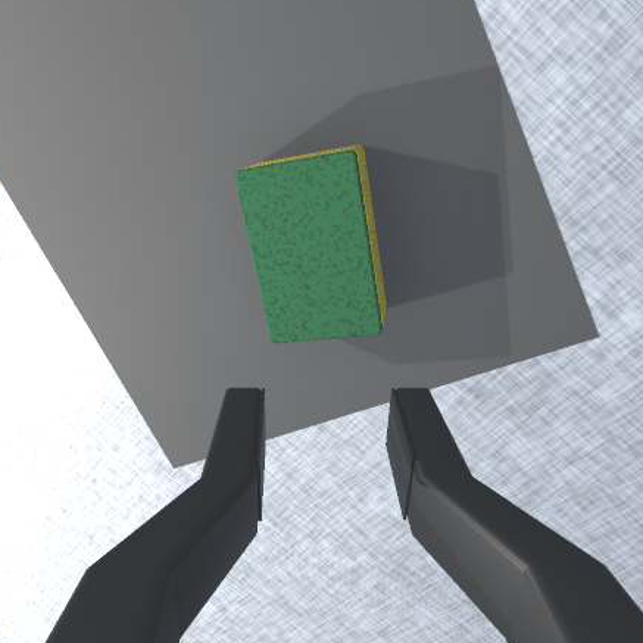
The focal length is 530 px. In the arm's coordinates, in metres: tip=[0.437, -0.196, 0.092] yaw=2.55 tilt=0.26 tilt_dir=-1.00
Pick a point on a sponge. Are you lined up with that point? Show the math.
Sponge: at (314, 244)
Going straight down, the gripper lands at: (380, 247)
Offset right in the picture ~ -0.031 m
Offset up in the picture ~ 0.009 m
Picture right, in the arm's axes = (cos(yaw), sin(yaw)) = (cos(2.55), sin(2.55)) = (-0.830, 0.558)
Picture up, in the arm's axes = (-sin(yaw), cos(yaw)) = (-0.558, -0.830)
Move = offset right * picture right + offset up * picture up = -0.031 * (-0.830, 0.558) + 0.009 * (-0.558, -0.830) = (0.021, -0.025) m
New position = tip + move = (0.437, -0.196) + (0.021, -0.025) = (0.458, -0.221) m
Length of the move = sqrt(0.021**2 + (-0.025)**2) = 0.033 m
Lined up (within 0.02 m)? 0.033 >= 0.02, so no
